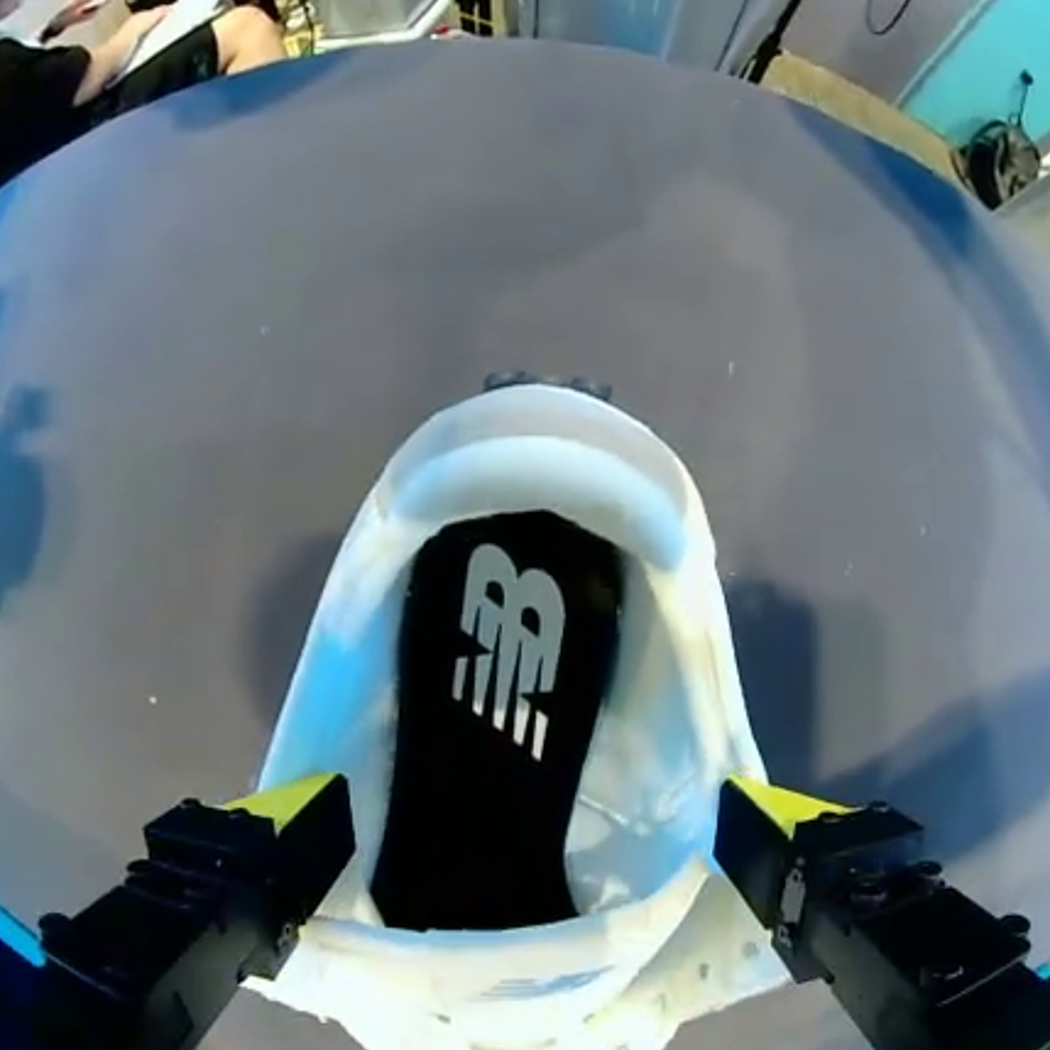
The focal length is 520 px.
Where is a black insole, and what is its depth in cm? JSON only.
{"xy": [473, 759], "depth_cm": 14.1}
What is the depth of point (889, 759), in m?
0.191
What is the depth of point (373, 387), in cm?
18.1
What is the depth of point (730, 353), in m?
0.186
